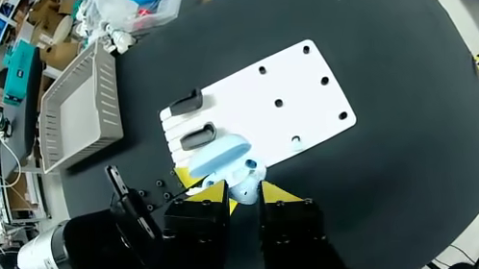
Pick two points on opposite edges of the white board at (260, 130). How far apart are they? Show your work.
True size ≈ 15.7 cm
Opposite edges: (233, 74), (276, 162)
Size in pixels = sqrt((276 - 233)^2 + (162 - 74)^2) = 98 px
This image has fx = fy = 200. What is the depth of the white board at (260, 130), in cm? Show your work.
Distance from the camera = focal length * true size / size in pixels = 200 * 15.7 / 98 = 32.0 cm
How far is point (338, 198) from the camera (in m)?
0.264
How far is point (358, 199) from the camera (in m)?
0.256
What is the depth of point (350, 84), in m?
0.297
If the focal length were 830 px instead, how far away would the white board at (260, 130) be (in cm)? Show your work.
Distance from the camera = focal length * true size / size in pixels = 830 * 15.7 / 98 = 133.0 cm
